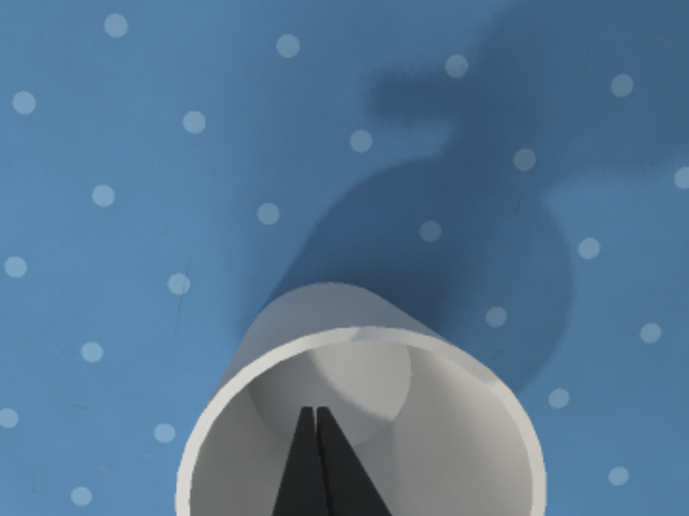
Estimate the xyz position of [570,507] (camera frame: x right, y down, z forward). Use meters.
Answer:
(0.073, 0.081, 0.269)

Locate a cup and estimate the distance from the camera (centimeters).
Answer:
[400, 430], 24.4 centimeters

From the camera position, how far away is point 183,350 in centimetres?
24.1

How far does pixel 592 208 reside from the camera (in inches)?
9.65

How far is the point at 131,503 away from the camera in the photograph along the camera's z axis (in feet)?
0.825

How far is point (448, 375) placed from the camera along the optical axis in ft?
0.694

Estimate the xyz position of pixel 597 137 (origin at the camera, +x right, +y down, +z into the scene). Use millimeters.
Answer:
(74, -36, 240)

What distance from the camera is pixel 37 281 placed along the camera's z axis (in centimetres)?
23.0

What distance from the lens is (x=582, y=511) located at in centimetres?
27.0

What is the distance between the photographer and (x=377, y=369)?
0.805ft

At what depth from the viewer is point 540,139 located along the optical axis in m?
0.238
